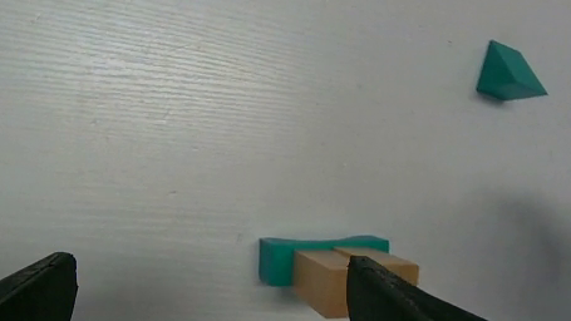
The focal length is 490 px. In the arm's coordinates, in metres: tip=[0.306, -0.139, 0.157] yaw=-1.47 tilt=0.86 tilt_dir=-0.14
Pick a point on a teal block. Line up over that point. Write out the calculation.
Teal block: at (507, 79)
Spot straight below the gripper: (152, 225)
Error right in the picture ≈ 0.216 m
Error up in the picture ≈ 0.091 m
Picture right, in the arm's axes = (cos(yaw), sin(yaw)) = (cos(-1.47), sin(-1.47)) = (0.101, -0.995)
Picture up, in the arm's axes = (-sin(yaw), cos(yaw)) = (0.995, 0.101)
Move = error right * picture right + error up * picture up = 0.216 * (0.101, -0.995) + 0.091 * (0.995, 0.101) = (0.112, -0.206) m
Target = tip + move = (0.306, -0.139) + (0.112, -0.206) = (0.418, -0.345) m
Length of the move = sqrt(0.112^2 + (-0.206)^2) = 0.234 m
Lined up before moving (within 0.02 m)? 0.234 >= 0.02, so no
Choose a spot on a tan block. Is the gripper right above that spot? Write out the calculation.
Tan block: at (320, 268)
Spot straight below the gripper: (152, 225)
Error right in the picture ≈ 0.077 m
Error up in the picture ≈ -0.018 m
Picture right, in the arm's axes = (cos(yaw), sin(yaw)) = (cos(-1.47), sin(-1.47)) = (0.101, -0.995)
Picture up, in the arm's axes = (-sin(yaw), cos(yaw)) = (0.995, 0.101)
Move = error right * picture right + error up * picture up = 0.077 * (0.101, -0.995) + (-0.018) * (0.995, 0.101) = (-0.010, -0.078) m
Target = tip + move = (0.306, -0.139) + (-0.010, -0.078) = (0.296, -0.217) m
Length of the move = sqrt((-0.010)^2 + (-0.078)^2) = 0.079 m
Lined up (within 0.02 m)? 0.079 >= 0.02, so no
